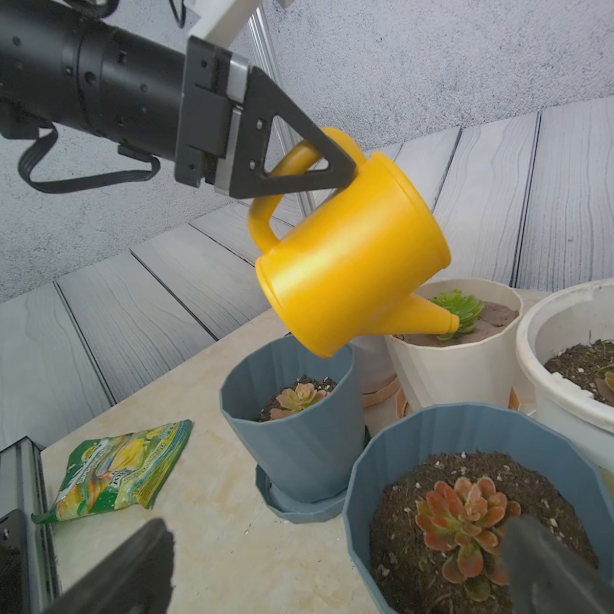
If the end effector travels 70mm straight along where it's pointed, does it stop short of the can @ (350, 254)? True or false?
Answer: true
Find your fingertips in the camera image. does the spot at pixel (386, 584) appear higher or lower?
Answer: lower
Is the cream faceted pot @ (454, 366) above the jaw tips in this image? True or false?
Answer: true
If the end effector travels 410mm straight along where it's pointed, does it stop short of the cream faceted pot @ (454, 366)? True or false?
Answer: false
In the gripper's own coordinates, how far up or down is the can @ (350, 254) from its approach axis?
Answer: up by 26mm
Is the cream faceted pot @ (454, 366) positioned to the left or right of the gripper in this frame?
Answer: right
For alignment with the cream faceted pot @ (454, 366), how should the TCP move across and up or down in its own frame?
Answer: right by 95mm / down by 73mm
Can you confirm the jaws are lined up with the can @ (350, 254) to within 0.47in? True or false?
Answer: false
